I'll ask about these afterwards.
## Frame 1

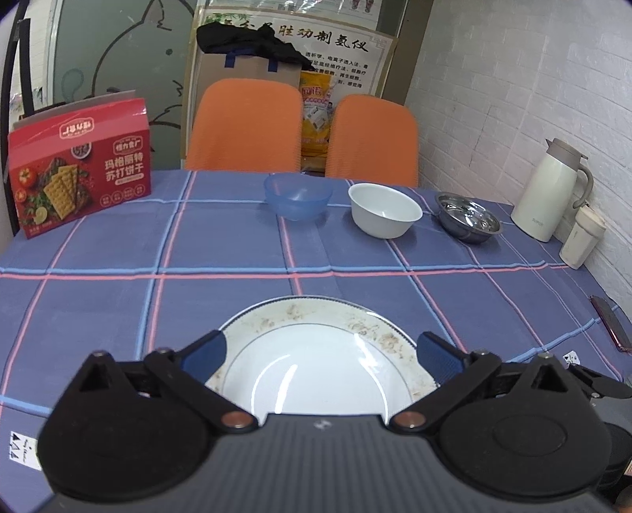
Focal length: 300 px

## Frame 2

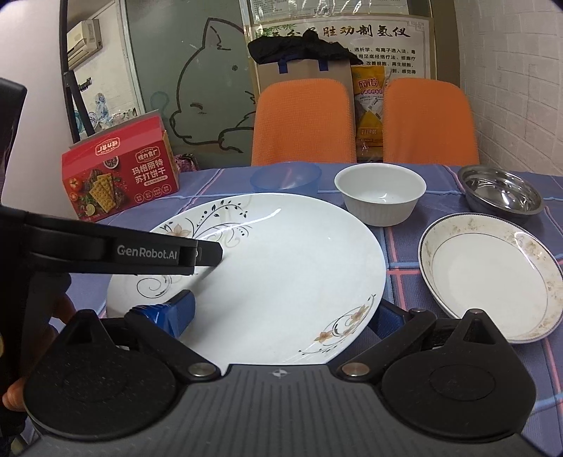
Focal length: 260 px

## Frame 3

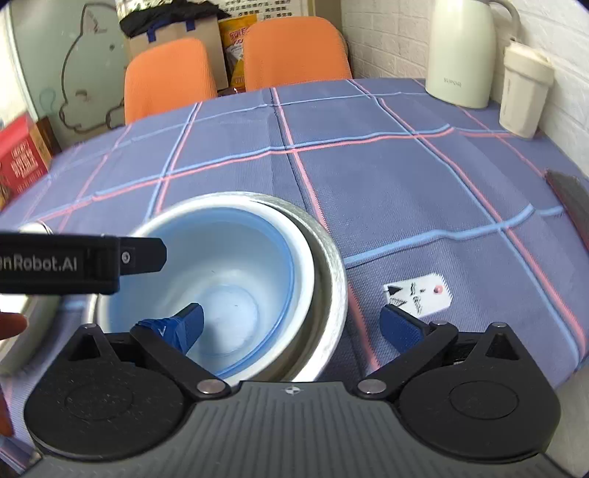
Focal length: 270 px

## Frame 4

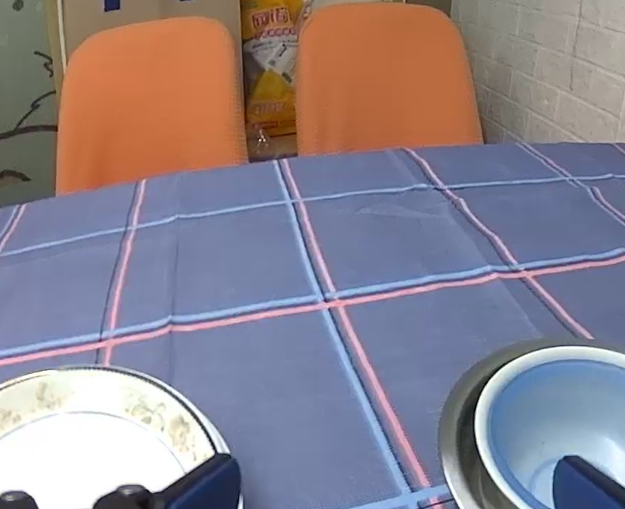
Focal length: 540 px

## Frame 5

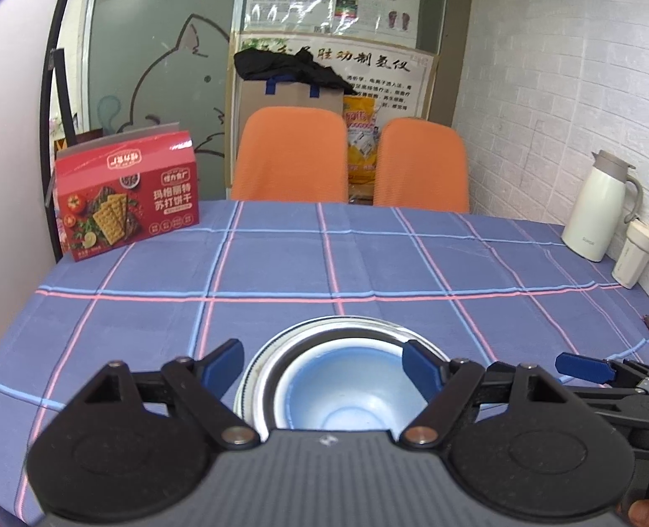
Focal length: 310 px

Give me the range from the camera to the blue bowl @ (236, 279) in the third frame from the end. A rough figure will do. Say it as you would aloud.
seventeen centimetres

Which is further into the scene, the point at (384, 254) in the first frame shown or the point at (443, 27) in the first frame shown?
the point at (443, 27) in the first frame shown

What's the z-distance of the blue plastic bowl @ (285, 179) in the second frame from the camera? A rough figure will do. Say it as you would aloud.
thirty-nine centimetres

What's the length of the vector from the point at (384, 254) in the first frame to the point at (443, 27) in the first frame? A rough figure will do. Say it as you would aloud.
one hundred twenty-six centimetres

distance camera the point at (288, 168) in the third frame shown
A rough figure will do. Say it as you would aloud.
twenty-six centimetres

